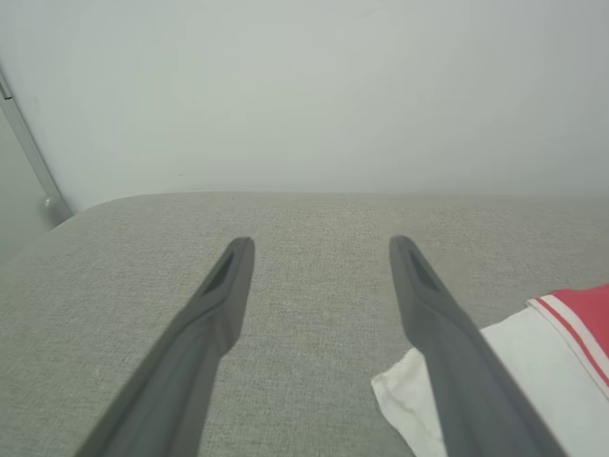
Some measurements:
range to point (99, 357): 23.0 centimeters
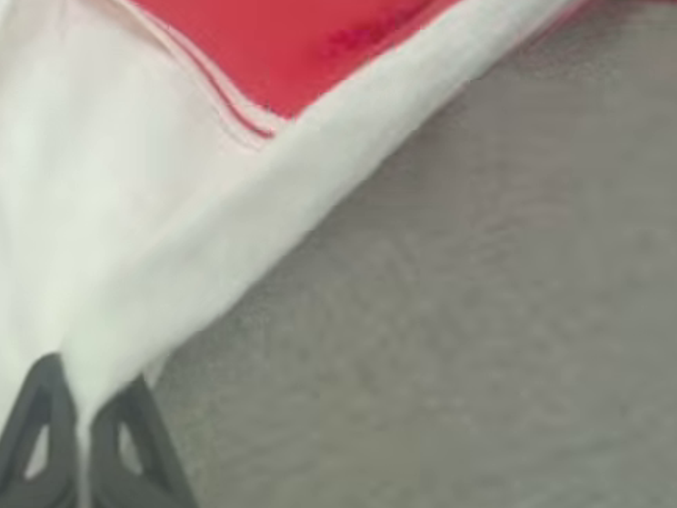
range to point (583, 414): 18.4 centimeters
